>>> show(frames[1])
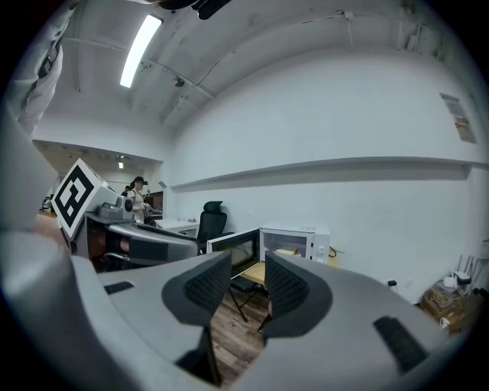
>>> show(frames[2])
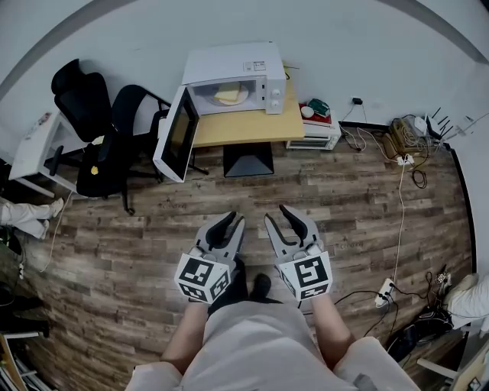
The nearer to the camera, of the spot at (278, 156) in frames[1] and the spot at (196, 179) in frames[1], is the spot at (278, 156) in frames[1].
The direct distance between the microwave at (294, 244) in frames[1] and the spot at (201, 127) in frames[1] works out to 2.34 m.
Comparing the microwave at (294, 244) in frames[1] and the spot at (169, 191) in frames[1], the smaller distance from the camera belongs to the microwave at (294, 244) in frames[1].
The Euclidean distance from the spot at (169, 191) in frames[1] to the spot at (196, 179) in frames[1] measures 1.33 m.
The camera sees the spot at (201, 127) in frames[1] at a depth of 1.91 m.
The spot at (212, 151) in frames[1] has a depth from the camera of 1.63 m.
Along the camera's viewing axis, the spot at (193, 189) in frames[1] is 2.12 m out.
